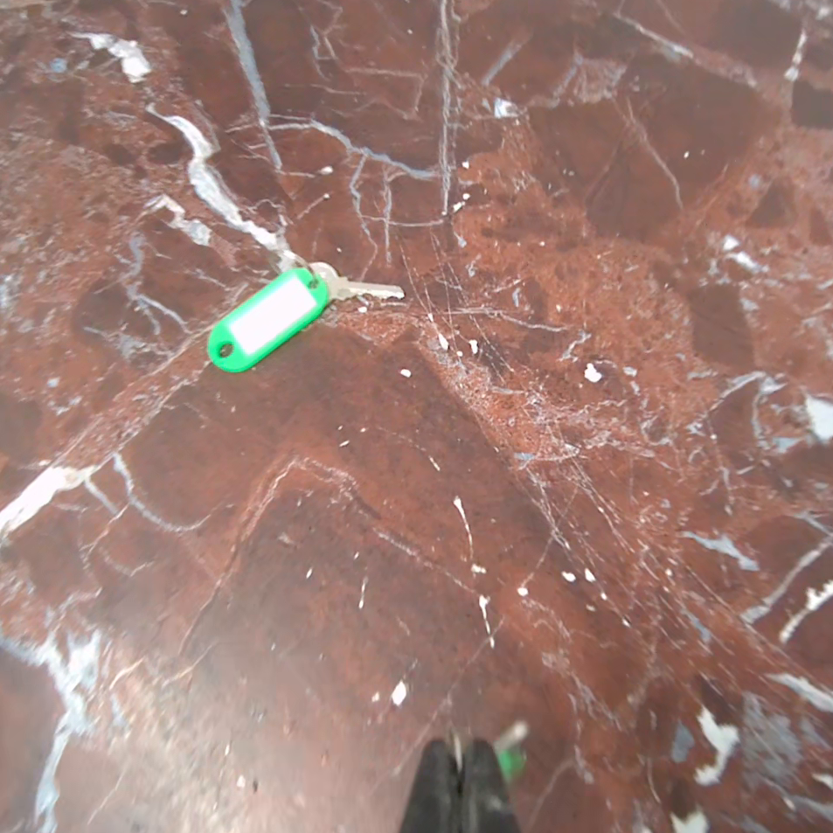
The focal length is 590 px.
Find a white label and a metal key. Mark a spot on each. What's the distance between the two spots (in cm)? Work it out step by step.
White label: at (288, 303), depth ≈ 21.9 cm
Metal key: at (341, 288), depth ≈ 22.4 cm
Offset in the image plane ≈ 2.0 cm
Depth offset = 22.4 - 21.9 = 0.5 cm
Straight-line distance = √(offset in the image plane² + depth offset²) = √(2.0² + 0.5²) = 2.1 cm
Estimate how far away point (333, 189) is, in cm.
24.4
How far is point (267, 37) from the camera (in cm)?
28.4
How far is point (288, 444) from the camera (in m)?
0.203
